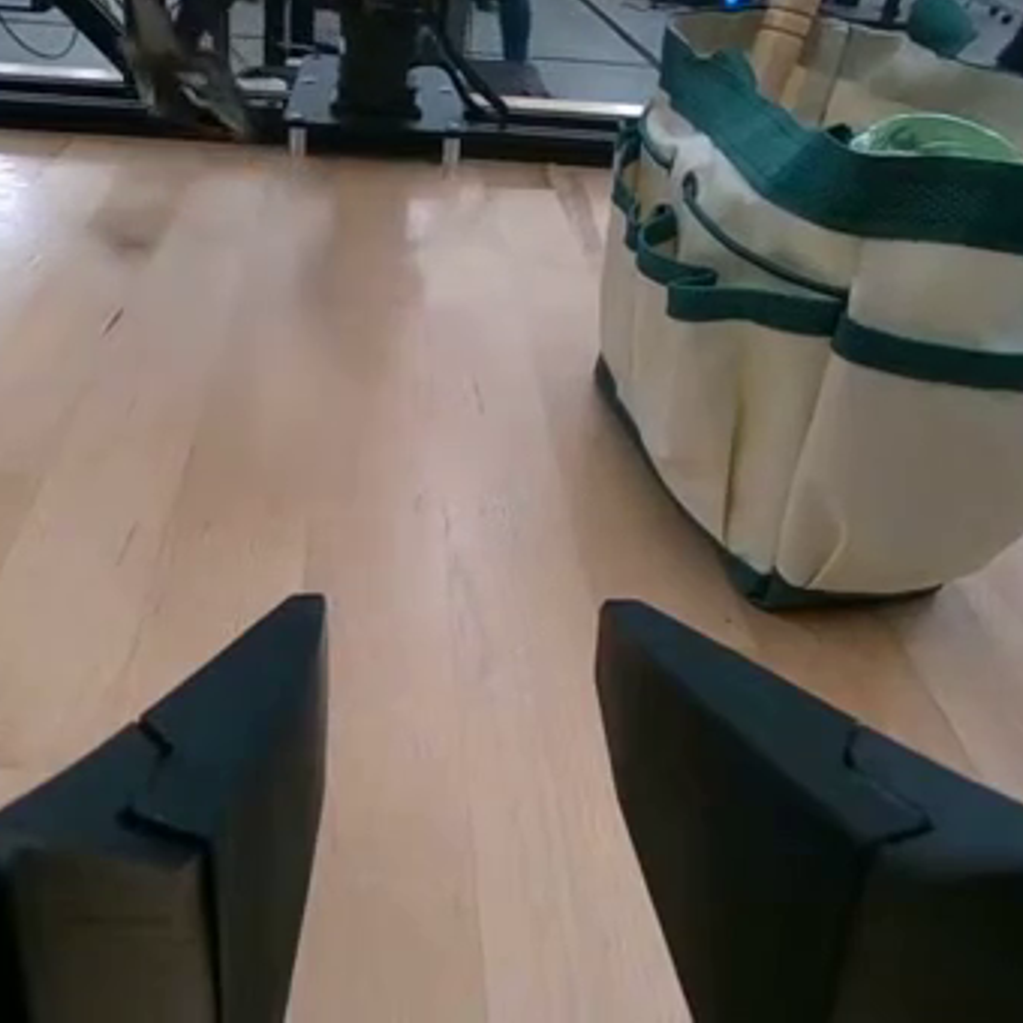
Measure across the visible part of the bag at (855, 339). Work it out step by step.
Actual span ≈ 18.8 cm
Opposite edges: (759, 604), (957, 64)
Span in pixels = sqrt((957 - 759)^2 + (604 - 64)^2) = 575 px
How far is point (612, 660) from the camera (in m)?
0.101
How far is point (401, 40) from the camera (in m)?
0.655
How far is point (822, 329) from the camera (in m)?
0.253
